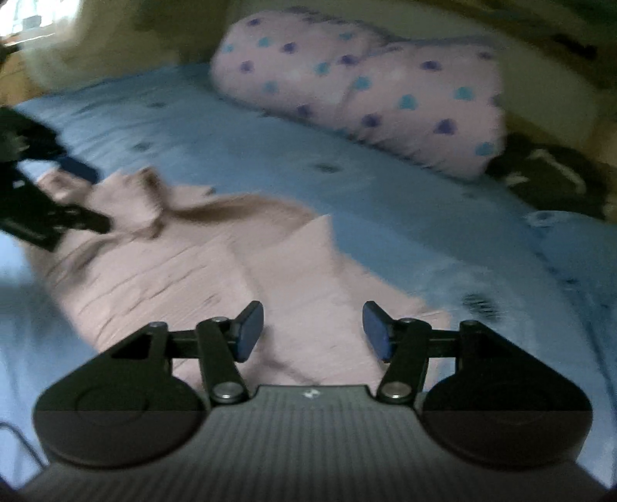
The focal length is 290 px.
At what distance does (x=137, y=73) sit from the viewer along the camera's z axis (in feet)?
3.252

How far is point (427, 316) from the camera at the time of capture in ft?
0.745

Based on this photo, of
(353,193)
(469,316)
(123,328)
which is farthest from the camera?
(353,193)

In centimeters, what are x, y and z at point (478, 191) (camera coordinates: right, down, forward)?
(44.4, -13.2, 67.0)

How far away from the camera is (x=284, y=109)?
763 mm

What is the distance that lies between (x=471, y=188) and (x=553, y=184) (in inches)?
14.88

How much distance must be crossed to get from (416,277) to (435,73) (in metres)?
0.541

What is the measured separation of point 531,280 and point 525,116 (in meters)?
0.976

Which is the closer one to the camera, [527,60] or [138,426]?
[138,426]

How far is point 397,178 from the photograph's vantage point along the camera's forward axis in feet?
1.924

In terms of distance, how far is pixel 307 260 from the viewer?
25.1cm

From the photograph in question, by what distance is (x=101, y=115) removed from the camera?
0.596m

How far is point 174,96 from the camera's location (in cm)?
86.2

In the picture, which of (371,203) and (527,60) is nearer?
(371,203)

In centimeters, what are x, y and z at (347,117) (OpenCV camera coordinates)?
(8.8, -31.6, 68.5)

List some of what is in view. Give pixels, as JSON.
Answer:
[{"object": "sweater", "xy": [201, 266]}]

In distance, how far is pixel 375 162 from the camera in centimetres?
64.5

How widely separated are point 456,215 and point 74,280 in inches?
22.73
